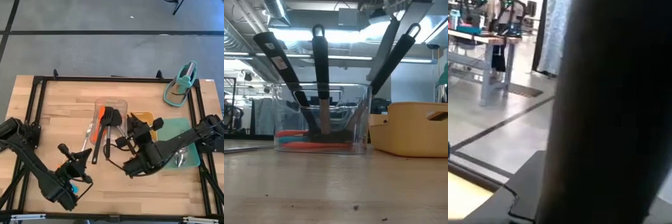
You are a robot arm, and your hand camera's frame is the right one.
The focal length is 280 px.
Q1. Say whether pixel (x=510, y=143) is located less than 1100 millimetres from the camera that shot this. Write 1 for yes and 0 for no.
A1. 0

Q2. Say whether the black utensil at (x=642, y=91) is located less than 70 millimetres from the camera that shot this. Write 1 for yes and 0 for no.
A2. 1

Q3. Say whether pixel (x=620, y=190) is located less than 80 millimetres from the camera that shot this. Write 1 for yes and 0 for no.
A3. 1

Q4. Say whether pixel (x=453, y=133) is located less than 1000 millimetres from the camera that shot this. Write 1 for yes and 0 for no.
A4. 0

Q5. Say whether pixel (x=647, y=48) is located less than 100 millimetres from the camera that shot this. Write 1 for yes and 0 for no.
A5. 1

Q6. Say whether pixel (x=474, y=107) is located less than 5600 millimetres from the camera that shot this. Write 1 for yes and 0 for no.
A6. 1

